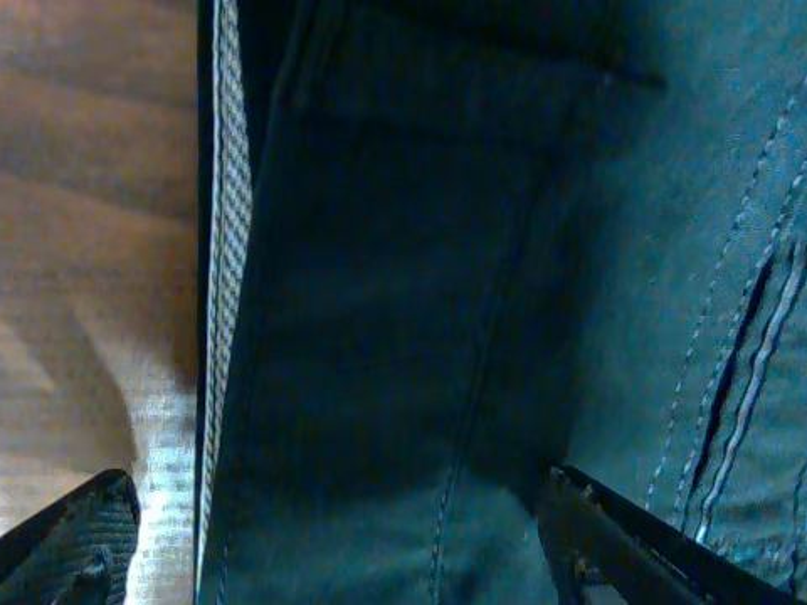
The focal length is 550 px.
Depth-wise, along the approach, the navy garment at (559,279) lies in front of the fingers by 0.6 in.
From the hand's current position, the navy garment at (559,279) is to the right.
